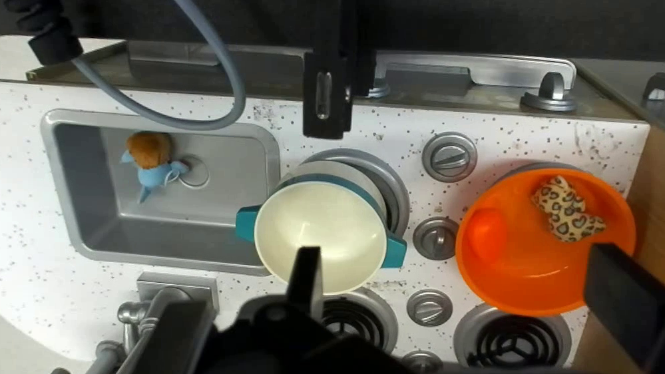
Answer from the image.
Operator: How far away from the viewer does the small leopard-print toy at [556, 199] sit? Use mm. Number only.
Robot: 449
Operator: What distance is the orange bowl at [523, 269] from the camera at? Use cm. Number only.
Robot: 51.7
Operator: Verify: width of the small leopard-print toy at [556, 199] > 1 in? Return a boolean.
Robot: true
